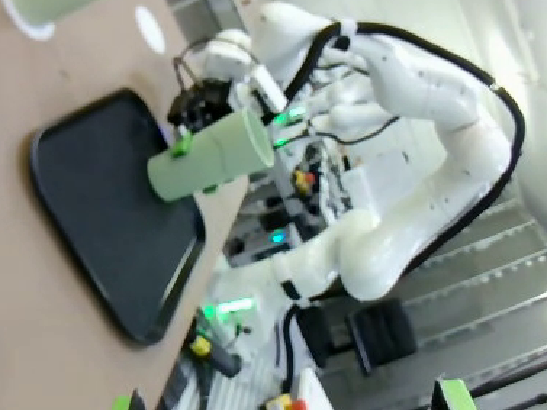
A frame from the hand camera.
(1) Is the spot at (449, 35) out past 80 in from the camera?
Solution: yep
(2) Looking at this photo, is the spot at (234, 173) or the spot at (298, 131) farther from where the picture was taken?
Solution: the spot at (298, 131)
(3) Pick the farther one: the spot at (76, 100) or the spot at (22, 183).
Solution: the spot at (76, 100)
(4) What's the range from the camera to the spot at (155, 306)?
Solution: 24.0 in
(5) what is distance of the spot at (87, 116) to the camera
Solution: 24.1 in
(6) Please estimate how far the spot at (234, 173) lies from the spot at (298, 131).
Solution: 75.1 in
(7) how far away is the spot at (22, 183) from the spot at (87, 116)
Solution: 6.9 in
